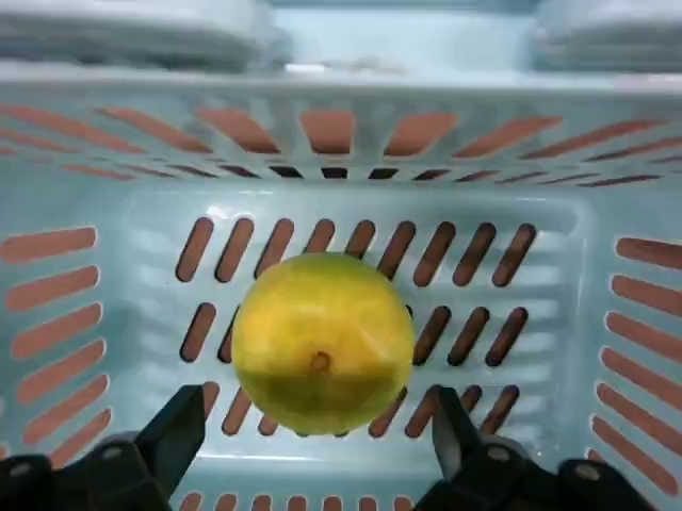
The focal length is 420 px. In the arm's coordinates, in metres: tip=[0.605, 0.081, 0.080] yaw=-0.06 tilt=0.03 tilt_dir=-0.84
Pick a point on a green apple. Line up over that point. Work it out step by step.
Green apple: at (324, 344)
Where the gripper would land: (322, 380)
Gap right in the image ~ 0.001 m
Gap up in the image ~ 0.015 m
Image right, in the arm's axes = (cos(yaw), sin(yaw)) = (cos(-0.06), sin(-0.06)) = (0.998, -0.060)
Image up, in the arm's axes = (-sin(yaw), cos(yaw)) = (0.060, 0.998)
Move = gap right * image right + gap up * image up = 0.001 * (0.998, -0.060) + 0.015 * (0.060, 0.998) = (0.002, 0.015) m
Goal = tip + move = (0.605, 0.081) + (0.002, 0.015) = (0.607, 0.096) m
Distance to move = sqrt(0.002**2 + 0.015**2) = 0.015 m
Lined up before moving (within 0.02 m)? 0.015 < 0.02, so yes
